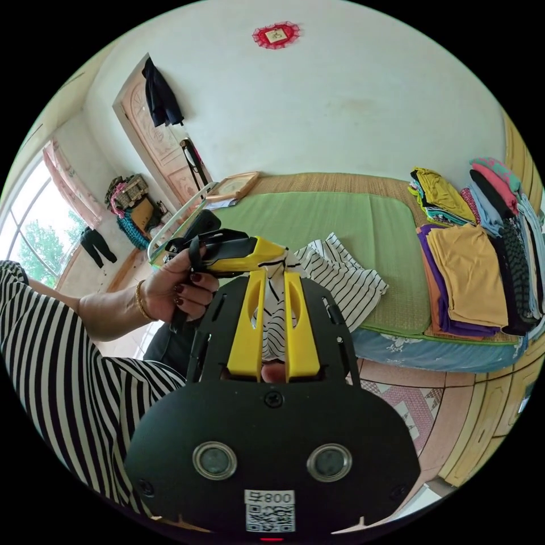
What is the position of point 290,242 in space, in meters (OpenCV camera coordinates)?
(0.069, -0.156, 0.711)

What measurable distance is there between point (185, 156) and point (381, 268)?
1931mm

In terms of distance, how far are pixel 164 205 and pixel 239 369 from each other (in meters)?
3.092

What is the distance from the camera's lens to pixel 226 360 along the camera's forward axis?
6.1 centimetres

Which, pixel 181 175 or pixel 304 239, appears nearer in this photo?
pixel 304 239

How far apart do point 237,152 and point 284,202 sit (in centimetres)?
74.4

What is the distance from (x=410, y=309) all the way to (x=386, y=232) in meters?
0.367

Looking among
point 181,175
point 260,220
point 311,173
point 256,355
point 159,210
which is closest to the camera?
point 256,355

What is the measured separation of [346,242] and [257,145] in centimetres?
105.9

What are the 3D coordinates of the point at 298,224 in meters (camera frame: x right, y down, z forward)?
(0.116, -0.263, 0.767)

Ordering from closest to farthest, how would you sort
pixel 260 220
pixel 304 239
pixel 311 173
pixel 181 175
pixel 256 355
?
pixel 256 355 < pixel 304 239 < pixel 260 220 < pixel 311 173 < pixel 181 175

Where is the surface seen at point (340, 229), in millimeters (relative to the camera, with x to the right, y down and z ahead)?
(300, -221, 680)

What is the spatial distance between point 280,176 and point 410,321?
4.240 feet

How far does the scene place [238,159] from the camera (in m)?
1.161

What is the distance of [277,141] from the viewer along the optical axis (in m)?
0.928

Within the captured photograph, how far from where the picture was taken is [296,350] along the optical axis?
6.7cm

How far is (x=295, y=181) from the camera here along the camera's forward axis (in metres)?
1.044

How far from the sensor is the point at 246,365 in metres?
0.060

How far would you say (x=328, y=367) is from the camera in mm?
60

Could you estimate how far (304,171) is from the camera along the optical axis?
1088mm

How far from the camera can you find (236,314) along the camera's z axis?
8.1cm

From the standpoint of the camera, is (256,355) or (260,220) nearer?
(256,355)

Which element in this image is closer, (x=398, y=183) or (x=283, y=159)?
(x=398, y=183)
